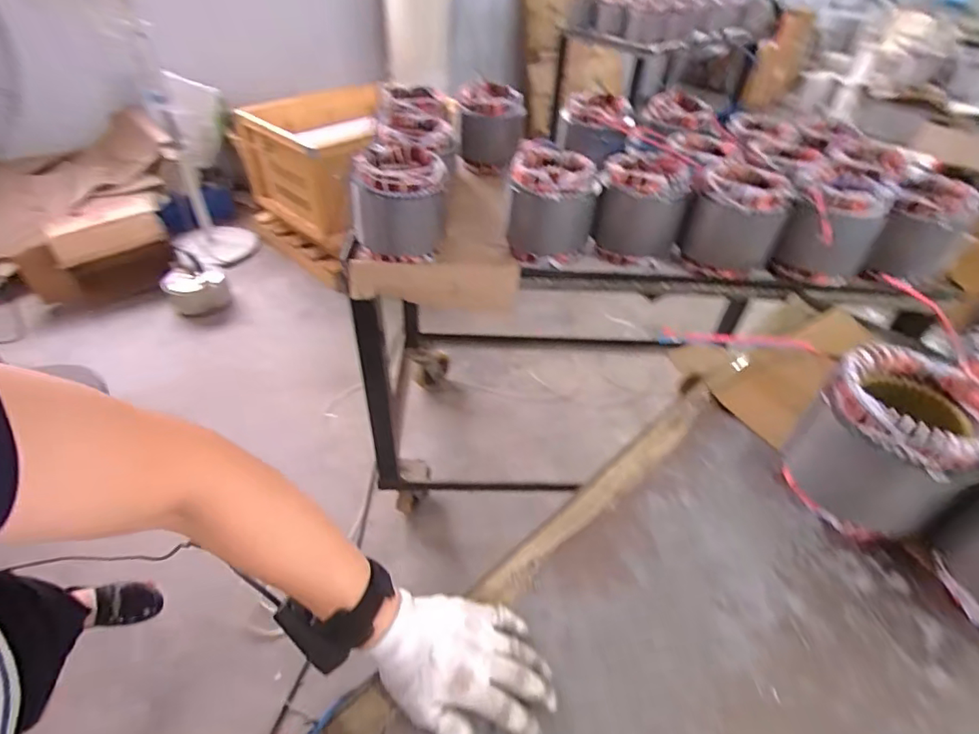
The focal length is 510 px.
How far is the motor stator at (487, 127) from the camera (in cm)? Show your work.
Edge pixels: (487, 80), (487, 174)
Real size ≈ 21.9 cm
Size in pixels = 174 − 80 = 94 px
Distance = focal length × real size ÷ size in pixels = 510 × 21.9 ÷ 94 = 118.8 cm
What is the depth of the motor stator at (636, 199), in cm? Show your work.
Edge pixels: (633, 150), (633, 262)
Real size ≈ 20.3 cm
Size in pixels = 262 − 150 = 112 px
Distance = focal length × real size ÷ size in pixels = 510 × 20.3 ÷ 112 = 92.4 cm
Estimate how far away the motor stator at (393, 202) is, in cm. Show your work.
Edge pixels: (399, 144), (399, 261)
Real size ≈ 20.2 cm
Size in pixels = 261 − 144 = 117 px
Distance = focal length × real size ÷ size in pixels = 510 × 20.2 ÷ 117 = 88.1 cm
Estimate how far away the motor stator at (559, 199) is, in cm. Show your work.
Edge pixels: (548, 140), (548, 260)
Real size ≈ 21.4 cm
Size in pixels = 260 − 140 = 120 px
Distance = focal length × real size ÷ size in pixels = 510 × 21.4 ÷ 120 = 91.0 cm
